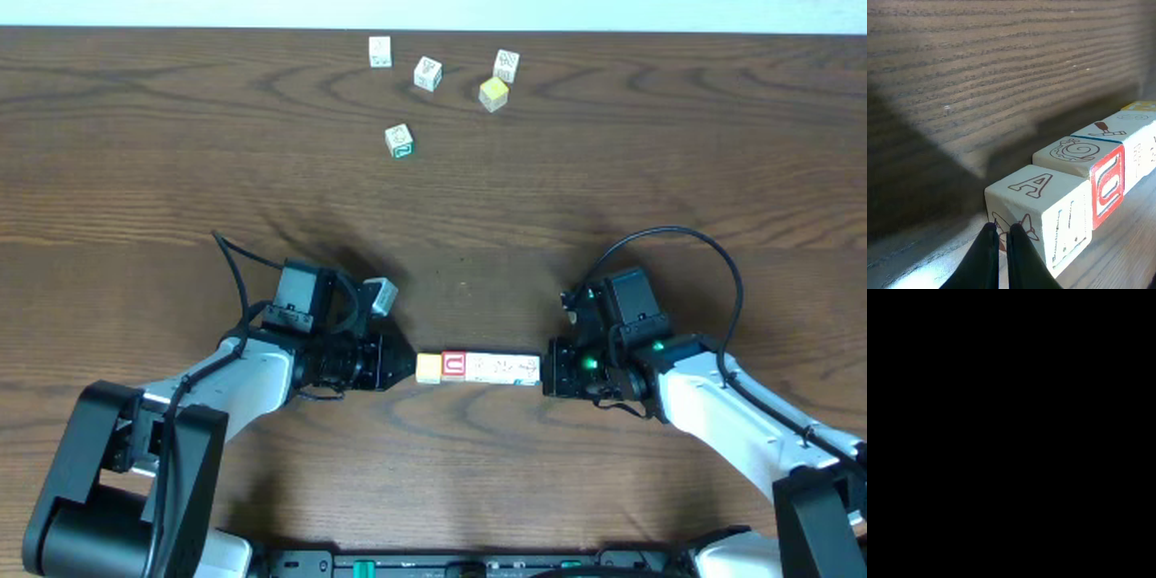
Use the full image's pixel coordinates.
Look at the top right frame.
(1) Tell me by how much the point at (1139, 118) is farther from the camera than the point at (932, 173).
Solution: Depth difference is 6.6 centimeters.
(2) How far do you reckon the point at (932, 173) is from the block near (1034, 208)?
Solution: About 3.7 centimeters, straight-line.
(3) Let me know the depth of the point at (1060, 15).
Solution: Roughly 12.5 centimeters.
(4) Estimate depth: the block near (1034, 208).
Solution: It's 8.7 centimeters away.
